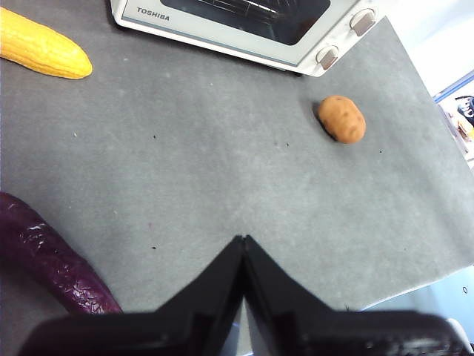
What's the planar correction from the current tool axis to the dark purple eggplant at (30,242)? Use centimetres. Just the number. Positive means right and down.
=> (-15.8, 6.2)
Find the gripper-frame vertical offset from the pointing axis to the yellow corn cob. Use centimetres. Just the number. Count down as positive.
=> -7.9
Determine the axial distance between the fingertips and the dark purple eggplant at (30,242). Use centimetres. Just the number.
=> 11.4
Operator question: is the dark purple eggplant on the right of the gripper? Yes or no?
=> No.
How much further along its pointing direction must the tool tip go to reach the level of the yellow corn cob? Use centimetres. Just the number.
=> 25.1
